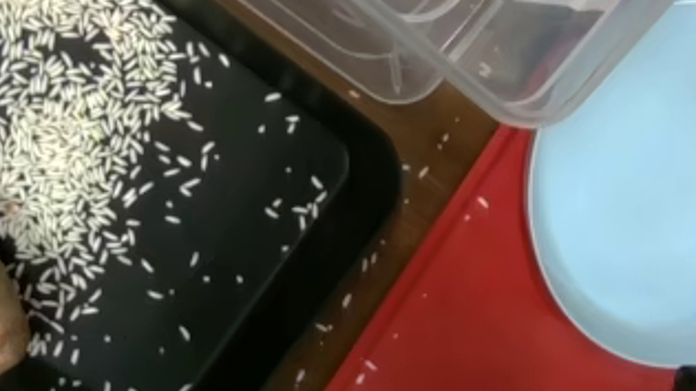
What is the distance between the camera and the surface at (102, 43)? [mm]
~271 mm
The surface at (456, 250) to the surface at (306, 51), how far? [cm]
~11.3 cm
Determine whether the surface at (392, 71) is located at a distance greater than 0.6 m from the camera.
no
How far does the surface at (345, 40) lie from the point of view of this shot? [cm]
~29.6 cm
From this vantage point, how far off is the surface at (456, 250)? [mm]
~329 mm
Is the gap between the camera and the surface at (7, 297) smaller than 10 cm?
no
